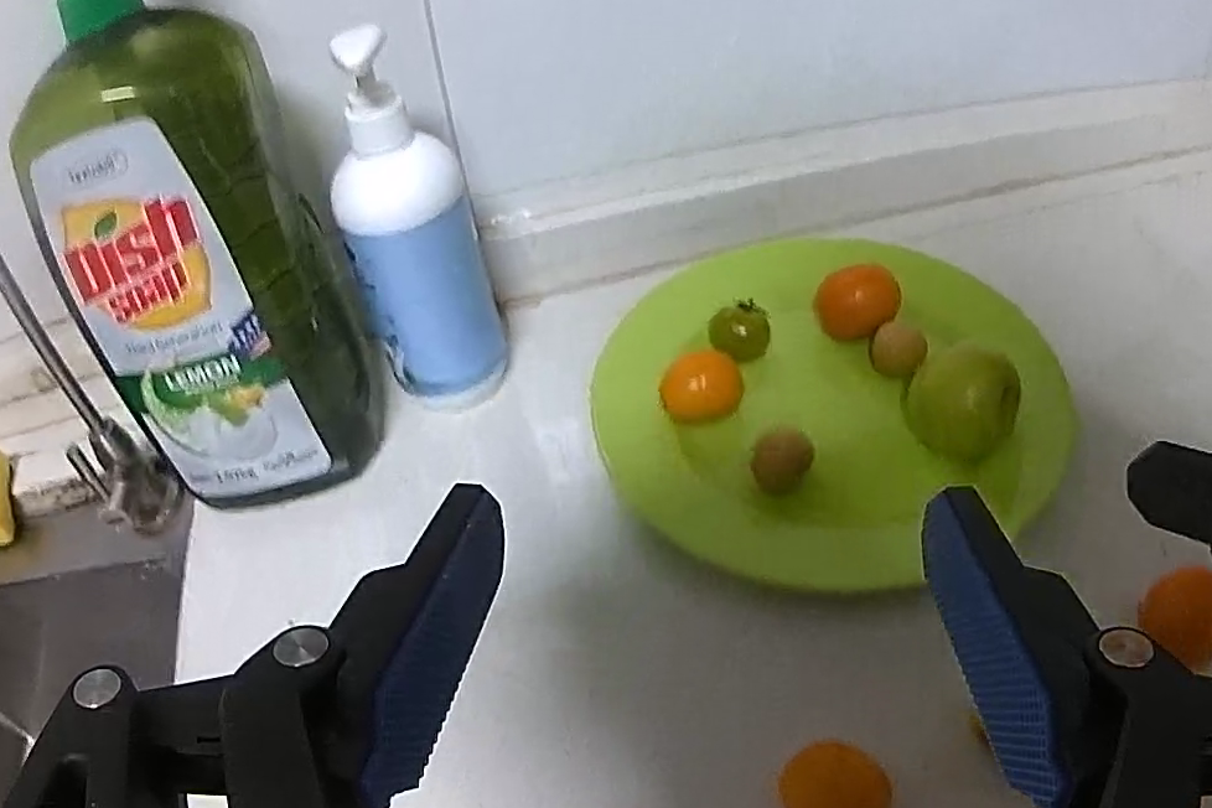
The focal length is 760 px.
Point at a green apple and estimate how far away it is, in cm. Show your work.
Position in the image: (966, 390)
Opposite edges: (938, 452), (989, 349)
Size in the image = sqrt((989 - 938)^2 + (452 - 349)^2) = 115 px
Real size: about 4.8 cm
Distance = focal length * real size / size in the image = 760 * 4.8 / 115 = 31.7 cm
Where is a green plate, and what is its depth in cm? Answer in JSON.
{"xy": [848, 531], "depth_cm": 29.3}
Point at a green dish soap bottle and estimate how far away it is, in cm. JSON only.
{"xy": [201, 279], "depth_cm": 23.7}
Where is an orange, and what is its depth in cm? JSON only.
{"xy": [1186, 609], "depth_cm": 22.1}
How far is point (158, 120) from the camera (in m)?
0.202
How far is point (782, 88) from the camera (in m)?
0.426
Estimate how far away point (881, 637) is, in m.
0.263
